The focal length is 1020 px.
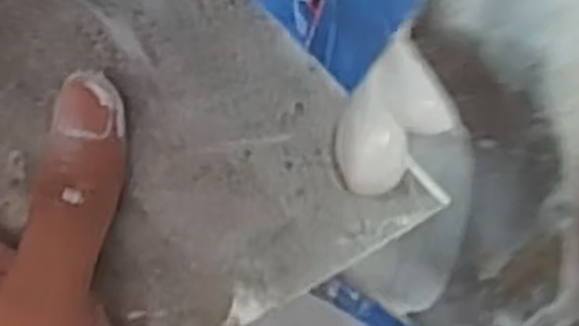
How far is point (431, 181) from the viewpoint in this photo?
272mm

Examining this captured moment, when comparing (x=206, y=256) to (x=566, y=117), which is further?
(x=206, y=256)

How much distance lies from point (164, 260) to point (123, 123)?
0.133 feet

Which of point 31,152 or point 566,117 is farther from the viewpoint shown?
point 31,152

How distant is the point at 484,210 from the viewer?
0.270 meters

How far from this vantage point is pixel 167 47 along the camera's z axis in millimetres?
282

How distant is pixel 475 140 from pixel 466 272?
0.038 meters

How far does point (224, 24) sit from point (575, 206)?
10.2 cm

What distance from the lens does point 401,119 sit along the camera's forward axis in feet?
0.861

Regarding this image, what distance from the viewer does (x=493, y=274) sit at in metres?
0.275

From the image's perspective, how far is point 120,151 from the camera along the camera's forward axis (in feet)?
0.906

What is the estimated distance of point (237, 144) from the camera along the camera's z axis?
281mm

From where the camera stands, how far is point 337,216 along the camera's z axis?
10.96 inches

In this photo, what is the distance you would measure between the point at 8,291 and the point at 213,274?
0.187 feet

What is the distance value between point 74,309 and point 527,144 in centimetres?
12.1

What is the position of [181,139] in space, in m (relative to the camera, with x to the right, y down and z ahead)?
(-0.030, -0.007, 0.283)

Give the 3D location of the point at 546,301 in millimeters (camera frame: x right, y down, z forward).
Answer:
(65, 35, 271)

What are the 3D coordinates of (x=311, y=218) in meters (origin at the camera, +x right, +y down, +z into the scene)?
(0.006, 0.015, 0.279)

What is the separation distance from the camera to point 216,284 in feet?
0.927

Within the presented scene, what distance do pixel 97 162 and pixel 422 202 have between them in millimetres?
87
